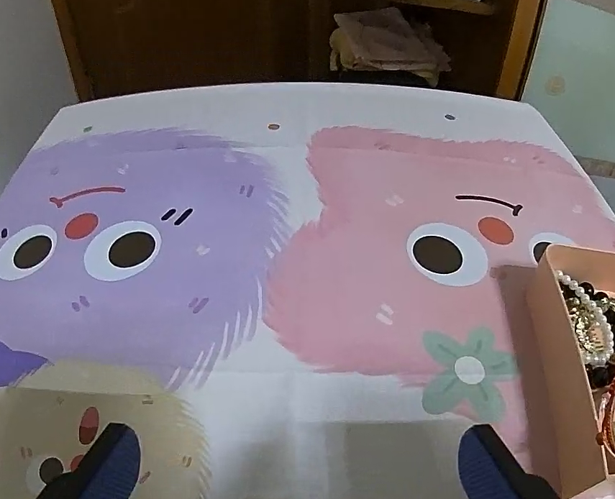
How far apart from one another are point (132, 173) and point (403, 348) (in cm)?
30.5

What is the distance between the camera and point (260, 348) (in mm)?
280

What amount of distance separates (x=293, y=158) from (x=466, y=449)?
1.177 feet

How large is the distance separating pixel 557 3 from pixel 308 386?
3.030 feet

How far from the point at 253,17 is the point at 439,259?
4.246 ft

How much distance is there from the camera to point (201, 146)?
0.444 m

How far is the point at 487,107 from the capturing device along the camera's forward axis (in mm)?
538

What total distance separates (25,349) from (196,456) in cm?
15.9

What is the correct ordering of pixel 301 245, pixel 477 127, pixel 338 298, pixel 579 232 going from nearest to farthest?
pixel 338 298 < pixel 301 245 < pixel 579 232 < pixel 477 127

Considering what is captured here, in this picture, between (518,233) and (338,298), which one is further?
(518,233)

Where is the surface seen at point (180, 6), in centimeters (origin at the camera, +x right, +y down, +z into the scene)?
(-40.6, -81.9, 127.2)

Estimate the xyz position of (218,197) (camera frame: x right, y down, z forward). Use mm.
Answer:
(-78, -47, 386)

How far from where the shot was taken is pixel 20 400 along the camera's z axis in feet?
0.801

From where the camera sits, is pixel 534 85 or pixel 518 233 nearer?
pixel 518 233

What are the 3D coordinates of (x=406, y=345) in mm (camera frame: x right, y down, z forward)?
(66, 62, 284)

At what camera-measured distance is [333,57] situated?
1369 millimetres

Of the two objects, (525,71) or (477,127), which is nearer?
(477,127)

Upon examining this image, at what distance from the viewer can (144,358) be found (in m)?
0.272

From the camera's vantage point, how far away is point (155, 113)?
49.9cm

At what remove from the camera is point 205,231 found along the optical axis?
1.166ft

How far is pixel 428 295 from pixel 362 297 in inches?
1.96

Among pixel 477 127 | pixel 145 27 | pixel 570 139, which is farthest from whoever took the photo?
pixel 145 27

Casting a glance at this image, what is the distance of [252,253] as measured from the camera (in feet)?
1.113
